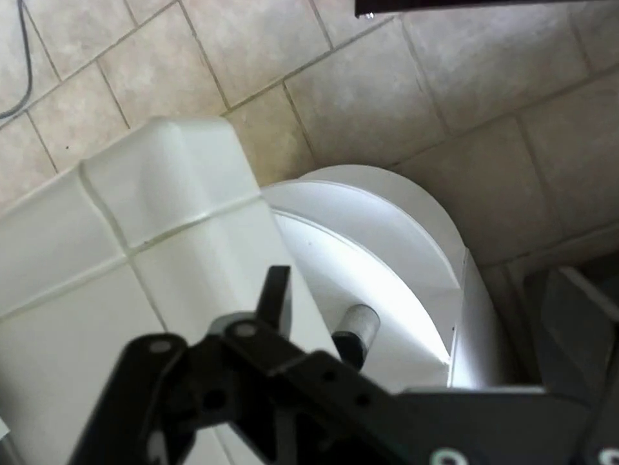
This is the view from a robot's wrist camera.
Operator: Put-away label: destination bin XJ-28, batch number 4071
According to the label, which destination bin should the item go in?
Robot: XJ-28
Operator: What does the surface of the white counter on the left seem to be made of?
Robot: Glazed ceramic tiles
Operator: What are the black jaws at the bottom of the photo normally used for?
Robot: Gripping and picking up objects
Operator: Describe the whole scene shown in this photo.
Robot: The camera looks down past black gripper parts at the corner of a white tiled counter. Beside it is a white unit with rounded shelves, and a small cylindrical object with a dark end sits on one of them. Beige tiles cover the floor below, and a dark cable lies at the upper left.
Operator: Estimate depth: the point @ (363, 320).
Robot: 53.2 centimeters.
